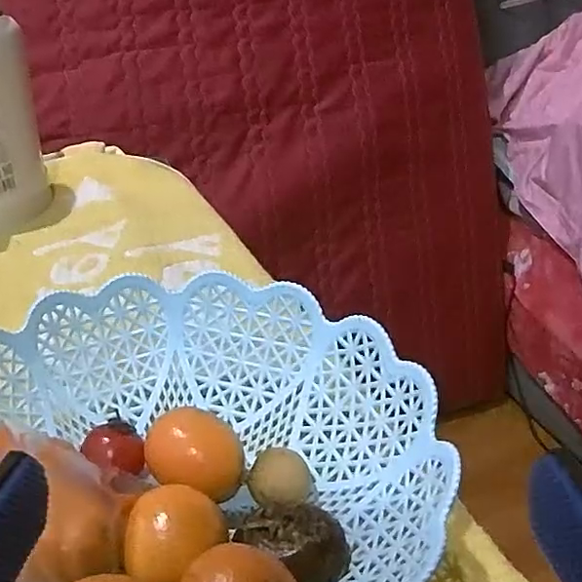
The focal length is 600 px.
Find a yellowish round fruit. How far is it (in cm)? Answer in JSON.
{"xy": [278, 476], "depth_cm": 22.8}
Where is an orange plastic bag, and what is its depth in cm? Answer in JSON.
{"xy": [80, 518], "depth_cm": 18.2}
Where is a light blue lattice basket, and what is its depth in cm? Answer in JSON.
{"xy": [190, 333], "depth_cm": 29.3}
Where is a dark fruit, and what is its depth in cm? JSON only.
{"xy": [293, 533], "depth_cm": 19.6}
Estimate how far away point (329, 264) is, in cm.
113.6
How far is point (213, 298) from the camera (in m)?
0.292
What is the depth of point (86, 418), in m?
0.272
